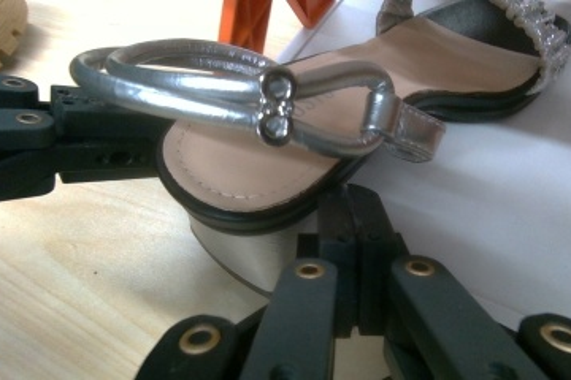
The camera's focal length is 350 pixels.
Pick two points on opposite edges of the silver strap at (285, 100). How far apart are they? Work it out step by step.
Physical span: about 8.8 cm
Endpoints: (72, 73), (439, 121)
Span in the image = sqrt((439 - 72)^2 + (121 - 73)^2) = 370 px
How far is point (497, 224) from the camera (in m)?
0.143
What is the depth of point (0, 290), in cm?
14.3
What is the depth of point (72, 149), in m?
0.092
